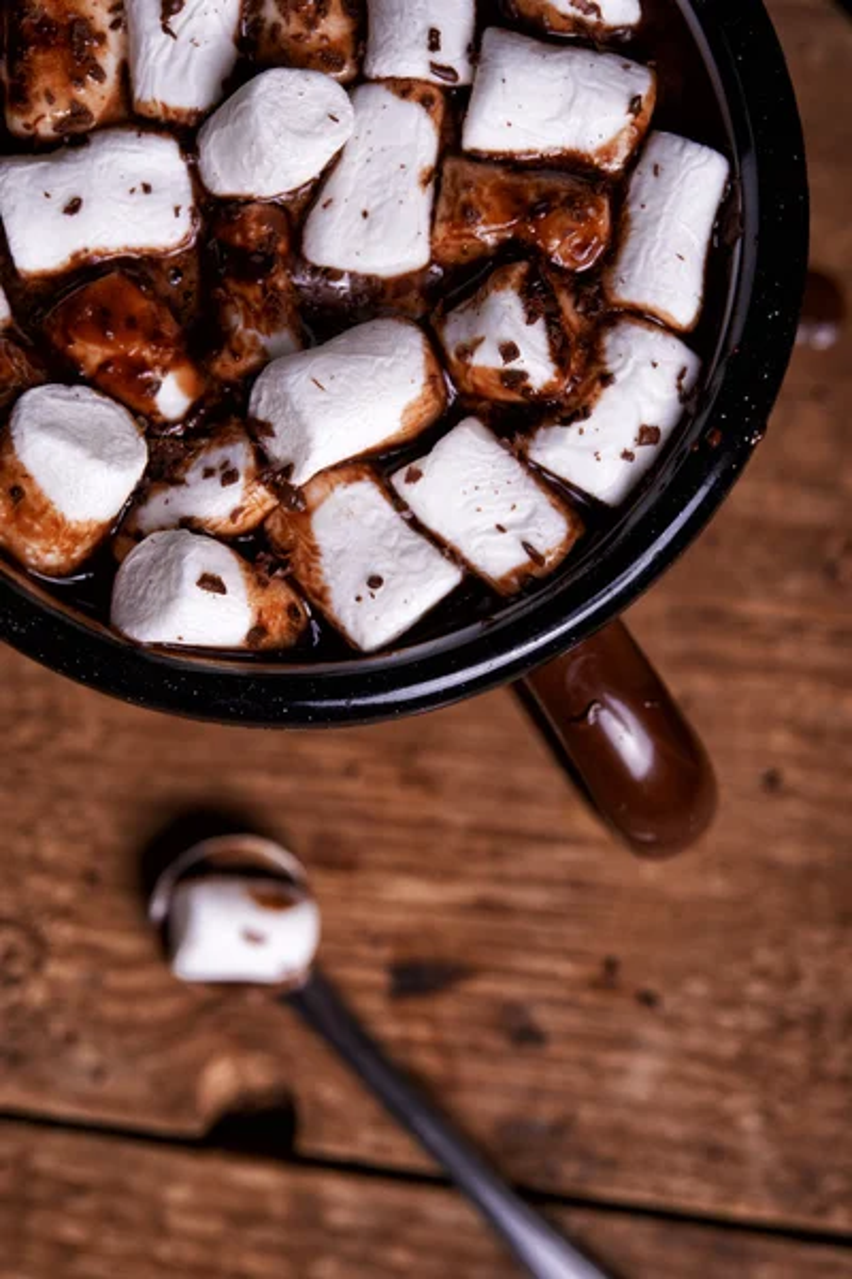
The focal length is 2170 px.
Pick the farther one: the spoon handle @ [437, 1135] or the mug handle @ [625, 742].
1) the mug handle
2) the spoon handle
2
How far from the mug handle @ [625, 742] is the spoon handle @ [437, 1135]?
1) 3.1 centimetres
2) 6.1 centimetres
2
